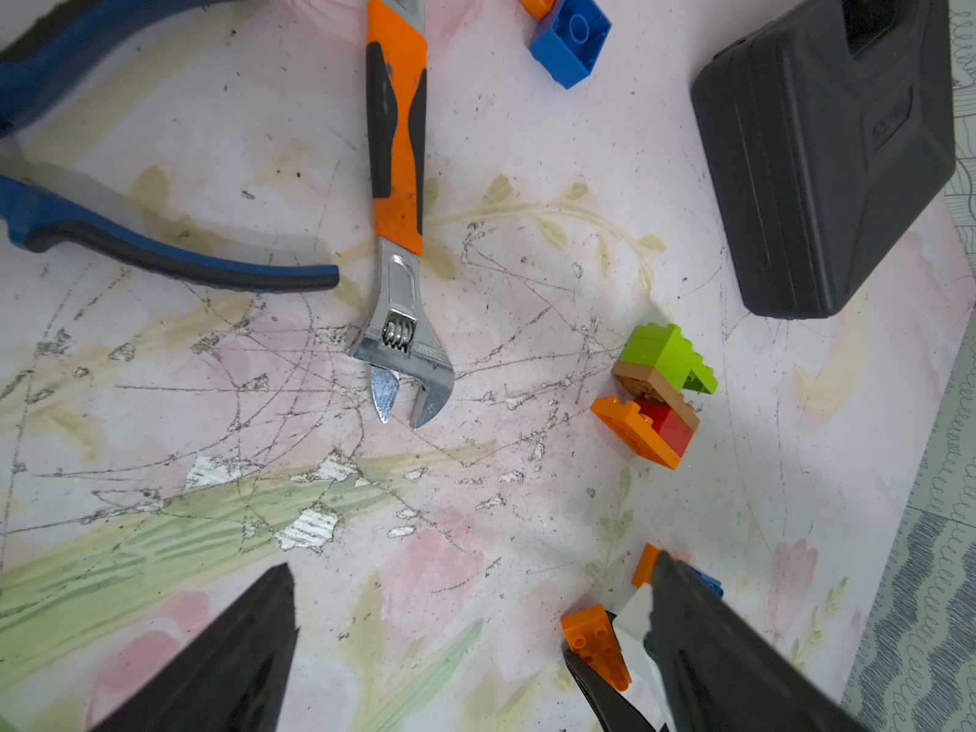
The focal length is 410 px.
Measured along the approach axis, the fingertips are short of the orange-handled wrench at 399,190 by 0.141 m.
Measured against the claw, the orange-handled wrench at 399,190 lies left.
